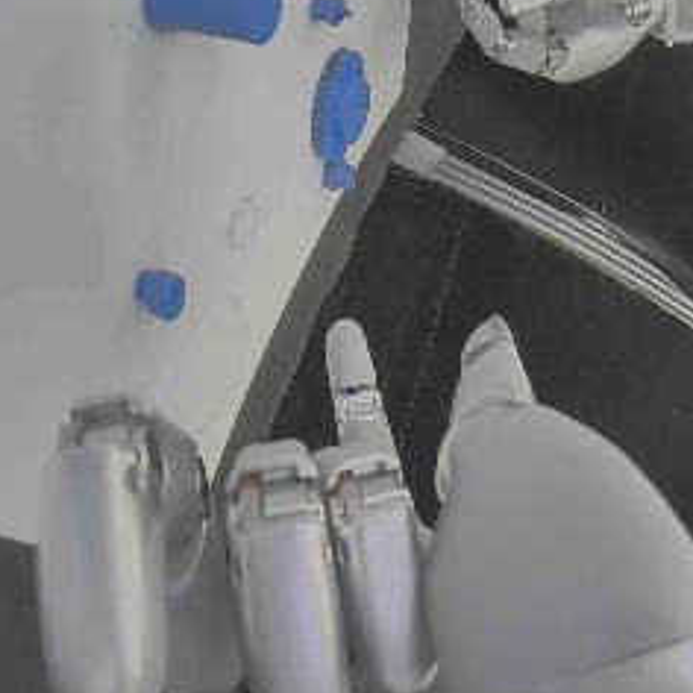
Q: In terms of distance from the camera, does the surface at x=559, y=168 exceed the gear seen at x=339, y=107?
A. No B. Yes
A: B.
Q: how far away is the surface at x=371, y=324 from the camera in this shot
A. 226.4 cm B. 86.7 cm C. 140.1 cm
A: B.
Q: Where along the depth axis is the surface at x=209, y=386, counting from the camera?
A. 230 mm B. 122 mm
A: A.
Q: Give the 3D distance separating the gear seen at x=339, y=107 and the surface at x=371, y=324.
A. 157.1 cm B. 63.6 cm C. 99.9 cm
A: B.
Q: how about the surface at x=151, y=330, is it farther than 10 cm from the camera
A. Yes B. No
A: A.
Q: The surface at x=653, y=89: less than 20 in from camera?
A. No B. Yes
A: A.
